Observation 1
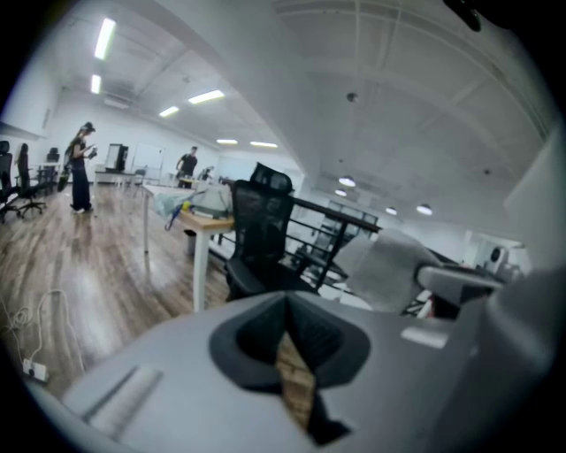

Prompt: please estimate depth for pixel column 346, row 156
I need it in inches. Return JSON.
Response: {"estimate_in": 154.8}

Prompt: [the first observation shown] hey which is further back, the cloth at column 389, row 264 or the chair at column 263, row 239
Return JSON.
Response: {"estimate": "chair"}

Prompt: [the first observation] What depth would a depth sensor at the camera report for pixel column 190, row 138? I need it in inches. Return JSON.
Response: {"estimate_in": 154.5}

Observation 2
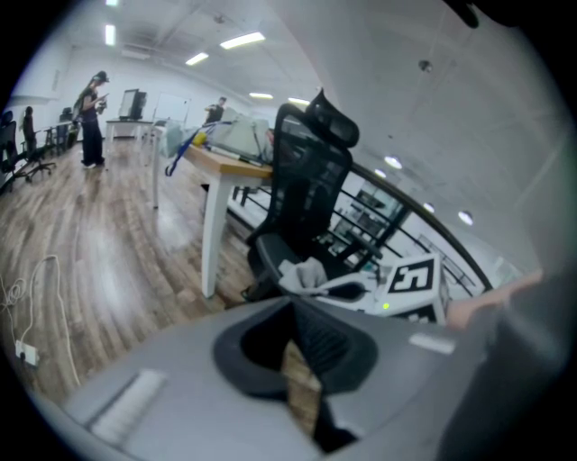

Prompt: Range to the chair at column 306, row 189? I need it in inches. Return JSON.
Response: {"estimate_in": 22.7}

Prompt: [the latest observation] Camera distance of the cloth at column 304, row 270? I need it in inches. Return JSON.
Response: {"estimate_in": 9.6}

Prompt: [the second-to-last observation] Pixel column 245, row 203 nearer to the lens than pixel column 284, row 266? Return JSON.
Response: {"estimate": true}

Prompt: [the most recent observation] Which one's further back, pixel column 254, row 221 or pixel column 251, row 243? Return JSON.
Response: {"estimate": "pixel column 254, row 221"}

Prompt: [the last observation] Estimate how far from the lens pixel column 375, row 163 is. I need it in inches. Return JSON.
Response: {"estimate_in": 186.5}

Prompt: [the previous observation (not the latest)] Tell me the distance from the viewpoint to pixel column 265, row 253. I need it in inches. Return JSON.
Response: {"estimate_in": 37.2}

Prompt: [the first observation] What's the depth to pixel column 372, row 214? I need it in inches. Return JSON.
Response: {"estimate_in": 239.9}

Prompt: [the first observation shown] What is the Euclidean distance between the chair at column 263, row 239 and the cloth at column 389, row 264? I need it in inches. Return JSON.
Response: {"estimate_in": 32.5}

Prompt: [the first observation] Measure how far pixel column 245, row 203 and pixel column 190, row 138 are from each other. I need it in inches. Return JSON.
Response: {"estimate_in": 223.1}

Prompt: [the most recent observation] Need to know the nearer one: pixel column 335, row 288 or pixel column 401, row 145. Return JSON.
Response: {"estimate": "pixel column 335, row 288"}

